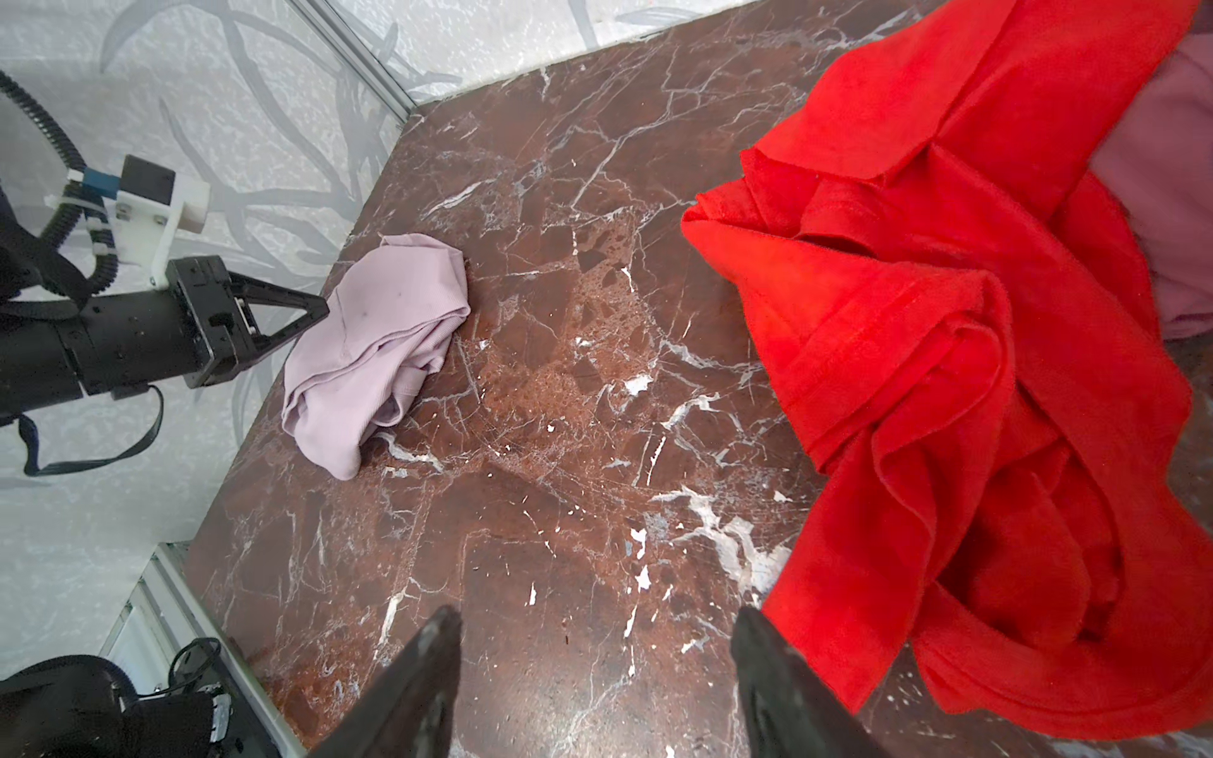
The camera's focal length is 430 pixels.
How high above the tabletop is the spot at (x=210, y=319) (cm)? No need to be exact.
The spot at (x=210, y=319) is 18 cm above the tabletop.

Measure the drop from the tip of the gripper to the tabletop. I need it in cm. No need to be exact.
The tool tip's height over the tabletop is 18 cm.

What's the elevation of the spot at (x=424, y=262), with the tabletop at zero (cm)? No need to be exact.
Relative to the tabletop, the height of the spot at (x=424, y=262) is 4 cm.

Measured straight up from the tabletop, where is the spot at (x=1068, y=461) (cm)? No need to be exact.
Relative to the tabletop, the height of the spot at (x=1068, y=461) is 4 cm.

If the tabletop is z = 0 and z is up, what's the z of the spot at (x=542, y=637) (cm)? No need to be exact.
Measured up from the tabletop, the spot at (x=542, y=637) is at 0 cm.

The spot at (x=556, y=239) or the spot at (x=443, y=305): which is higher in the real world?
The one that's higher is the spot at (x=443, y=305).

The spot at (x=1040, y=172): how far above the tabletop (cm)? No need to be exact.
The spot at (x=1040, y=172) is 6 cm above the tabletop.

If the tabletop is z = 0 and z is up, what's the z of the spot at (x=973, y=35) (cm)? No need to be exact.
Relative to the tabletop, the height of the spot at (x=973, y=35) is 10 cm.

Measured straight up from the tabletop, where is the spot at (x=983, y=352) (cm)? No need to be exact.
Measured up from the tabletop, the spot at (x=983, y=352) is at 9 cm.

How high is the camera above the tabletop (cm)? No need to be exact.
The lens's height over the tabletop is 27 cm.

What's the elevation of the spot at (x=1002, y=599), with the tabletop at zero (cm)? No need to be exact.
The spot at (x=1002, y=599) is 5 cm above the tabletop.

